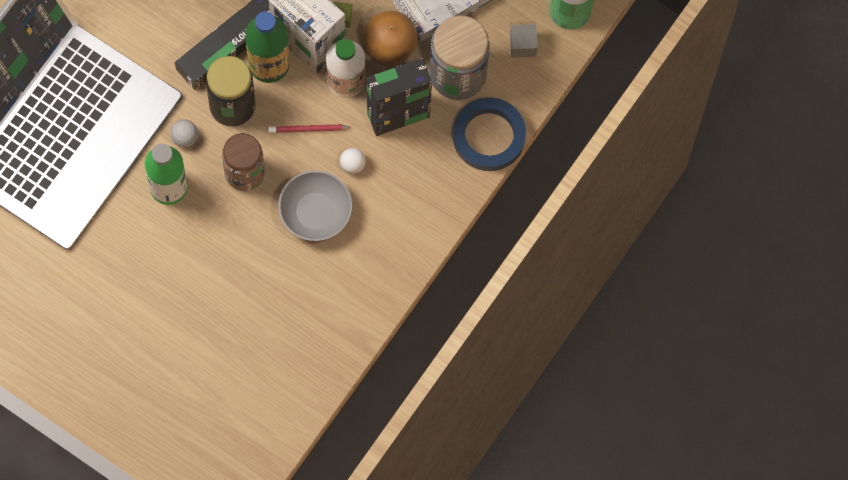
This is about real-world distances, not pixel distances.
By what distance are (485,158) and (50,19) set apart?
0.701 meters

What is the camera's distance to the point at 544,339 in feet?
17.419

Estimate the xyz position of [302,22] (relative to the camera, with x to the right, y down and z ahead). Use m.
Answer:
(-0.184, -0.329, 4.865)

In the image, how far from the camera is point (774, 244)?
223.51 inches

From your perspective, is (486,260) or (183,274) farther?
(486,260)

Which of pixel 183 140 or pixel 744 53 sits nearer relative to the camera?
pixel 183 140

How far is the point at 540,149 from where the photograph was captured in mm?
5719

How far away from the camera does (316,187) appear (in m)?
4.940

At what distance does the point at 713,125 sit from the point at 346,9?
98.6 centimetres

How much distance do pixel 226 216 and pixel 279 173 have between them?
106 mm

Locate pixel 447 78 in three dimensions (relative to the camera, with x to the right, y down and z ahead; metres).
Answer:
(0.036, -0.246, 4.903)

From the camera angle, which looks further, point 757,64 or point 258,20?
point 757,64

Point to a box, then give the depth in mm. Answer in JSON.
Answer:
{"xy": [399, 97], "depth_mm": 4834}

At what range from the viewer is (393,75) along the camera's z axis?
482.2cm

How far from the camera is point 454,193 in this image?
4950 mm

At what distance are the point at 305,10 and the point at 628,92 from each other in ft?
1.997

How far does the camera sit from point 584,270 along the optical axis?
522.4 cm

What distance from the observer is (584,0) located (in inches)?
193.49

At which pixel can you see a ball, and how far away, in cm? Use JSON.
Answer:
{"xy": [184, 133], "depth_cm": 492.6}
